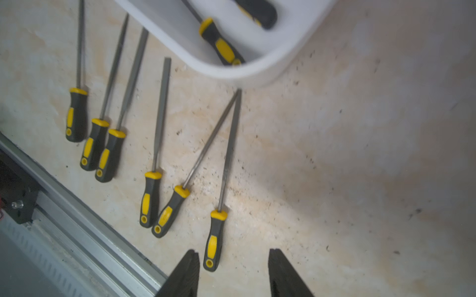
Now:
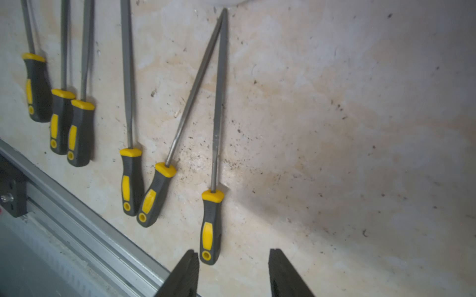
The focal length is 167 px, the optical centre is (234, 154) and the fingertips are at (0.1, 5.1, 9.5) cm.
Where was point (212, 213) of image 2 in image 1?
[217, 228]
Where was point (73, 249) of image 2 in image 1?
[76, 257]
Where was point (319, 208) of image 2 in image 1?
[297, 228]
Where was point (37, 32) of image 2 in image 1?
[84, 72]
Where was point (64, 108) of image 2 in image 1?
[99, 133]
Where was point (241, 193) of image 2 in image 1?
[240, 214]
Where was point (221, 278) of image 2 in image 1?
[217, 285]
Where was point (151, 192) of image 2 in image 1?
[167, 208]
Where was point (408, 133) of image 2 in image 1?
[353, 181]
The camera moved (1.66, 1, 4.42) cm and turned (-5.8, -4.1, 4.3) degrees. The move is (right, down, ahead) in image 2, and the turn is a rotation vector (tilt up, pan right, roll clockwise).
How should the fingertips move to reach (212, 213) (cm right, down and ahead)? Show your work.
Match in image 1: (217, 228)
Lens distortion: small
With the camera's turn undone = (217, 228) rotated by (5.8, 4.1, -4.3) degrees = (234, 209)
Shift in x = 234 - 212 = 22 px
Pixels from centre = 234 - 234 = 0 px
Depth = (focal length * move right - pixels from centre * move ahead) / shift = (167 * 1.66 - 0 * 4.42) / 22 = (277.22 - 0) / 22 = 277.22 / 22 = 12.6 cm
Right of the camera ~ -1.7 cm
Down from the camera ~ 4.2 cm
Offset = (right, down, depth) - fingertips = (-1.7, 4.2, 12.6) - (0.1, 5.1, 9.5) = (-1.8, -0.9, 3.1) cm
Would closing now pinch that exact spot? no
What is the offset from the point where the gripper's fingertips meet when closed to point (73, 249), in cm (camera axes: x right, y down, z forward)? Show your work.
Match in image 1: (76, 257)
Lens distortion: small
With the camera's turn undone = (76, 257) rotated by (5.8, 4.1, -4.3) degrees = (111, 240)
Shift in x = 111 - 73 = 38 px
Pixels from centre = 111 - 234 = -123 px
Depth = (focal length * move right - pixels from centre * move ahead) / shift = (167 * 1.66 - (-123) * 4.42) / 38 = (277.22 - (-543.66)) / 38 = 820.88 / 38 = 21.6 cm
Right of the camera ~ -21.0 cm
Down from the camera ~ 11.5 cm
Offset = (right, down, depth) - fingertips = (-21.0, 11.5, 21.6) - (0.1, 5.1, 9.5) = (-21.1, 6.4, 12.1) cm
Would closing now pinch that exact spot? no
